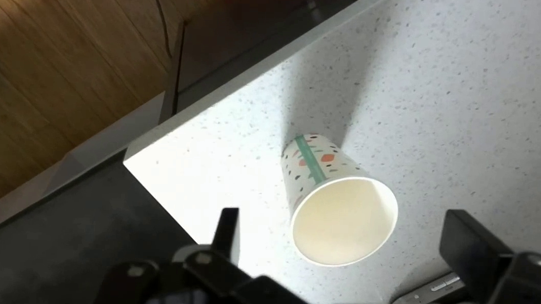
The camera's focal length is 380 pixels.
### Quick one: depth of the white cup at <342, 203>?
33.1 cm

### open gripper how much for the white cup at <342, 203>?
10.5 cm

